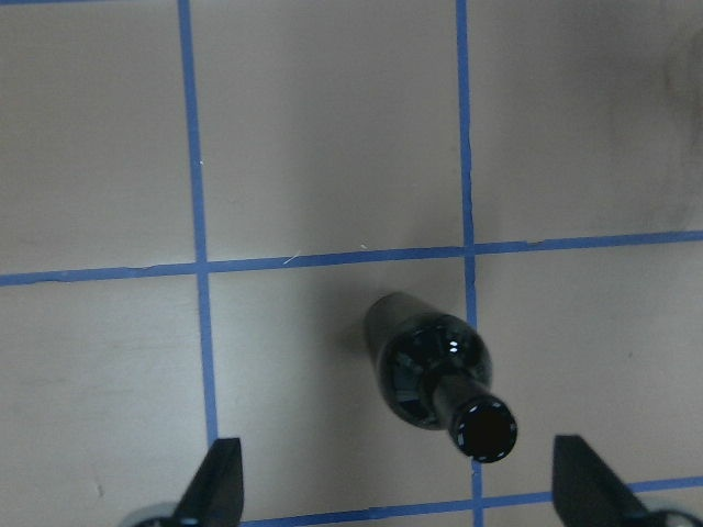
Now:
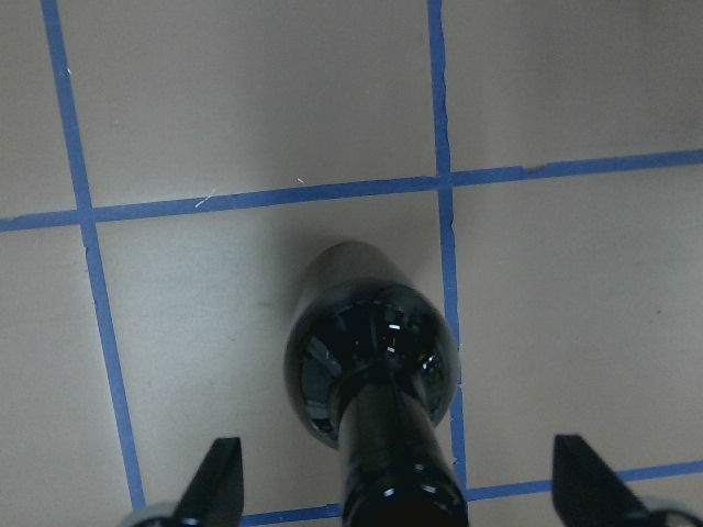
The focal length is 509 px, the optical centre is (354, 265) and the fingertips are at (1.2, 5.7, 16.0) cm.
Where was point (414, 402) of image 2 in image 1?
[475, 381]
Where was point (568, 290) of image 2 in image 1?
[561, 335]
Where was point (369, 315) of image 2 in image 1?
[435, 335]
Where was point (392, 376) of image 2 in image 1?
[457, 369]
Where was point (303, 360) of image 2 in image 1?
[394, 367]
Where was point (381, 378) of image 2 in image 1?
[451, 371]
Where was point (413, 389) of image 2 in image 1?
[471, 377]
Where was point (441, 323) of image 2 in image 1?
[480, 342]
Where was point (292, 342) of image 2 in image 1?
[384, 356]
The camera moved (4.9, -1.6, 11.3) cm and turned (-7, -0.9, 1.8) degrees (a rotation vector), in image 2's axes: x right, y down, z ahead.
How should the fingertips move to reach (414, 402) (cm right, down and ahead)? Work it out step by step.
Match in image 1: (475, 381)
Lens distortion: small
Corrected for the turn = (475, 381) rotated by (7, 0.9, -1.8) degrees = (484, 313)
Shift in y = 313 − 402 = -89 px
Pixels from centre = 313 − 265 = 48 px
Depth = (focal length × move down − pixels from centre × move ahead) ÷ shift = (509 × (-1.6) − 48 × 11.3) ÷ (-89) = (-814.4 − 542.4) ÷ (-89) = -1356.8 ÷ (-89) = 15.2 cm
Right of the camera = (x − centre x) × depth ÷ focal length = (414 − 354) × 15.2 ÷ 509 = 1.8 cm
Down from the camera = (y − centre y) × depth ÷ focal length = (402 − 265) × 15.2 ÷ 509 = 4.1 cm
From the fingertips = (right, down, depth) − fingertips = (1.8, 4.1, 15.2) − (1.2, 5.7, 16.0) = (0.6, -1.6, -0.8) cm
Between the fingers? maybe
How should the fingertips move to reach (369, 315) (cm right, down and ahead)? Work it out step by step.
Match in image 1: (435, 335)
Lens distortion: small
Corrected for the turn = (435, 335) rotated by (7, 0.9, -1.8) degrees = (444, 270)
Shift in x = 444 − 369 = 75 px
Pixels from centre = 444 − 354 = 90 px
Depth = (focal length × move right − pixels from centre × move ahead) ÷ shift = (509 × 4.9 − 90 × 11.3) ÷ 75 = (2494.1 − 1017) ÷ 75 = 1477.1 ÷ 75 = 19.7 cm
Right of the camera = (x − centre x) × depth ÷ focal length = (369 − 354) × 19.7 ÷ 509 = 0.6 cm
Down from the camera = (y − centre y) × depth ÷ focal length = (315 − 265) × 19.7 ÷ 509 = 1.9 cm
From the fingertips = (right, down, depth) − fingertips = (0.6, 1.9, 19.7) − (1.2, 5.7, 16.0) = (-0.6, -3.8, 3.7) cm
Between the fingers? no
